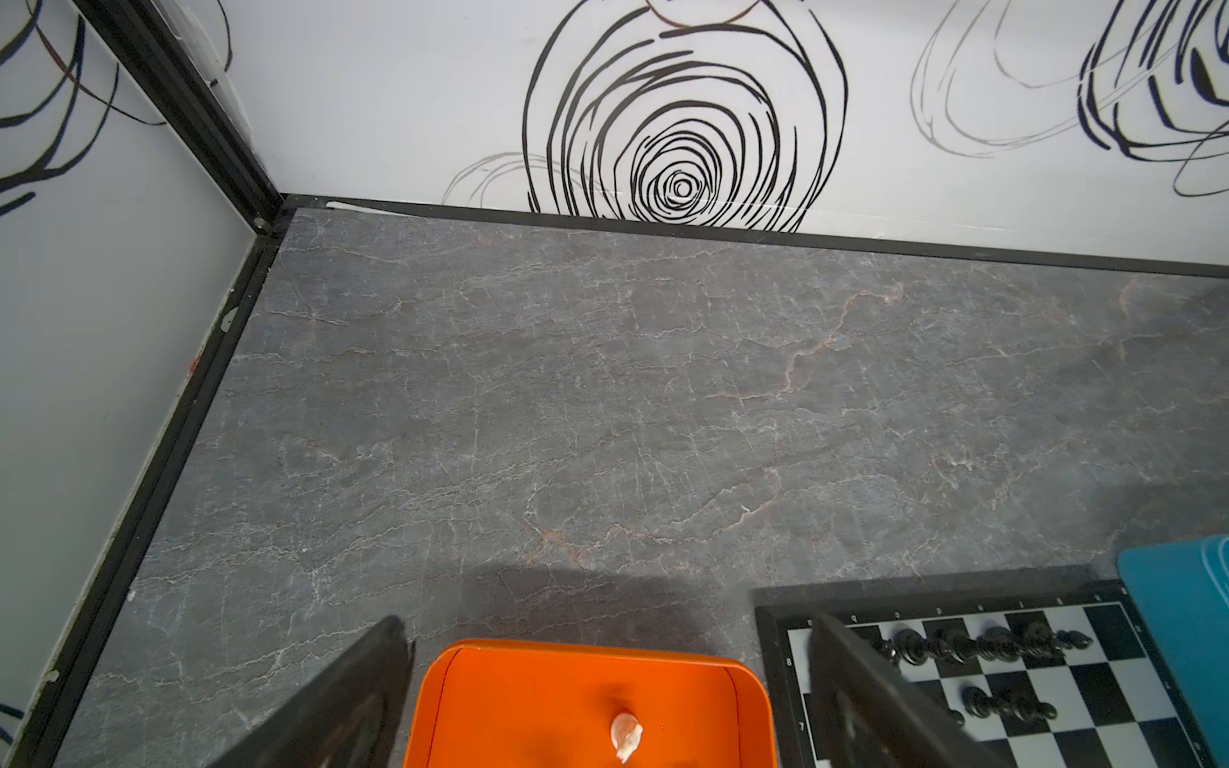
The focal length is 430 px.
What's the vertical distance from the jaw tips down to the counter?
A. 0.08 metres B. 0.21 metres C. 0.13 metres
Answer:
B
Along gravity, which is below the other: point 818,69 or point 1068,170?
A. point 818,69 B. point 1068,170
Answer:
B
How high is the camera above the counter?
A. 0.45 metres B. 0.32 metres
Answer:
B
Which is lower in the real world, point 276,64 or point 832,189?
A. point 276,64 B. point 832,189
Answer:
B
